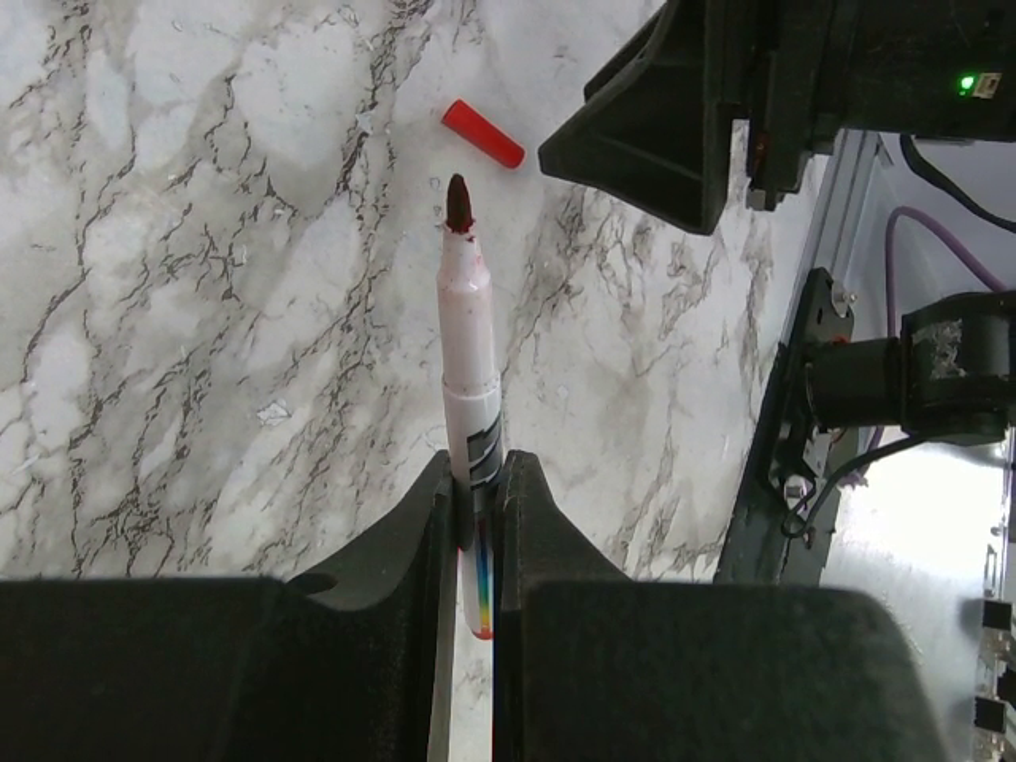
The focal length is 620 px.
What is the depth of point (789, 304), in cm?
47.3
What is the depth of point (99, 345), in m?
0.18
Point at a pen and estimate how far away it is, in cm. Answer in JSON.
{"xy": [470, 380], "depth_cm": 10.1}
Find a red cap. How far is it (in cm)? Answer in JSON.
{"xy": [464, 119], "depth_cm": 27.2}
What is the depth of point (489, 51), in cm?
29.6
